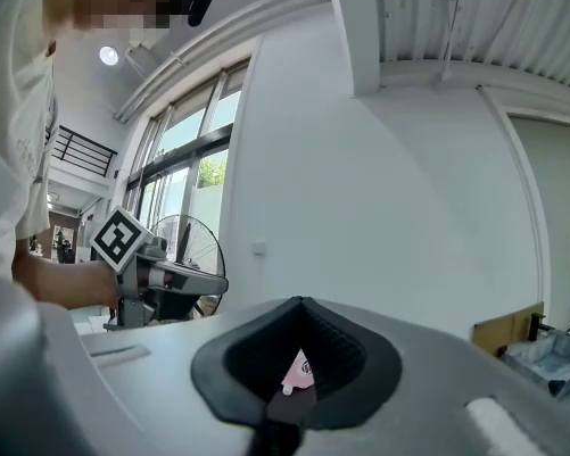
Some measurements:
Q: Compute the depth of pixel x=253, y=214 in camera coordinates. Report lengths in millimeters. Answer in JSON.
A: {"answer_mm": 1237}
Q: depth from camera for pixel x=396, y=198
Report lengths in millimeters. Answer in JSON.
A: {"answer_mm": 854}
Q: What is the distance between pixel x=154, y=216 and the pouch at x=297, y=372, measured point to point? Report lengths in millimeters. Answer in JSON.
A: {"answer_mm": 2841}
Q: distance from camera to the pouch at x=297, y=372? Report lengths in millimeters. Answer in JSON.
A: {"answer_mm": 367}
Q: Which is further into the scene, pixel x=154, y=216 or pixel x=395, y=293? Answer in JSON.
A: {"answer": "pixel x=154, y=216"}
Q: How far off is pixel x=195, y=88 from whoever took this picture? Report lengths in millimeters. Answer in JSON.
A: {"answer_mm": 2690}
Q: So how far is pixel x=396, y=198 from pixel x=395, y=293? Report lengths in millimeters. Answer in JSON.
A: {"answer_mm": 535}
